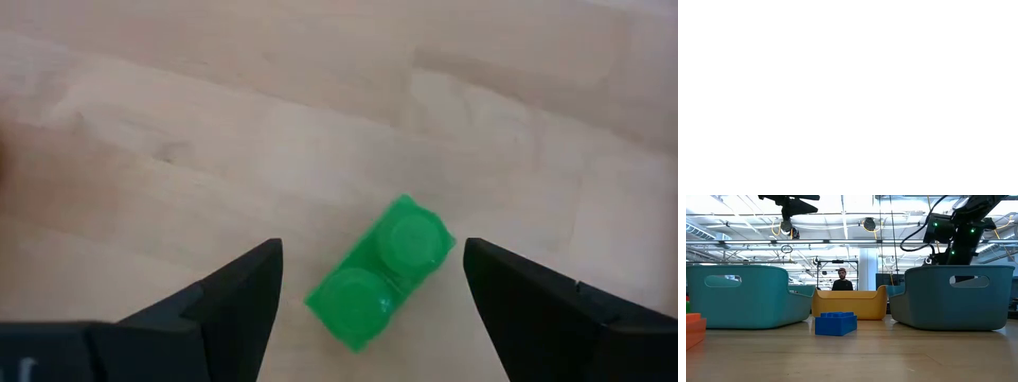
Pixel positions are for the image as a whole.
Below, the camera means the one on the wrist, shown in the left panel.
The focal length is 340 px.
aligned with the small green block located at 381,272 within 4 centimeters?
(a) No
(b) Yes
(b)
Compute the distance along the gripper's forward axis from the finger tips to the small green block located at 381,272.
0.011 meters
